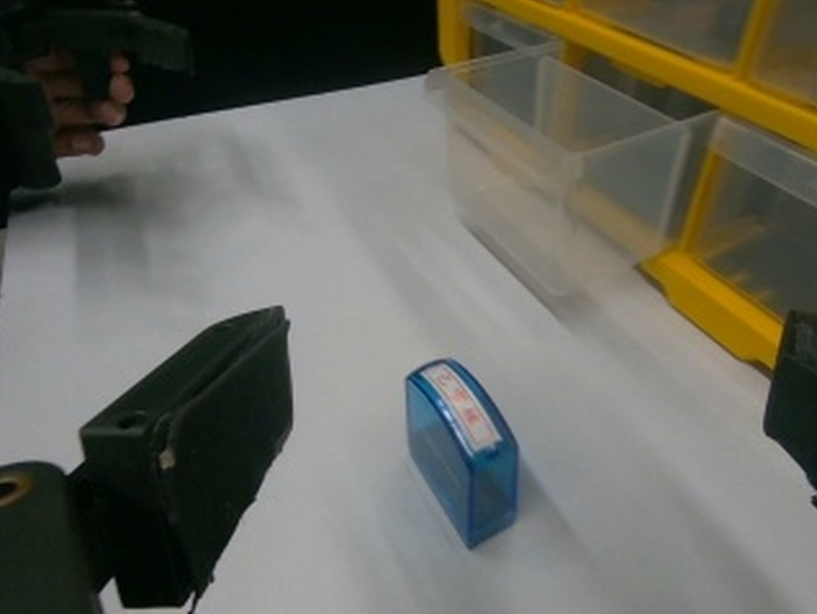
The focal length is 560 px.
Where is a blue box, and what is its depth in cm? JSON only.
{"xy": [463, 445], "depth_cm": 18.1}
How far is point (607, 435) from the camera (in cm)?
25.0
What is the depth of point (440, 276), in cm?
33.2
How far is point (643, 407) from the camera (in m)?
0.261
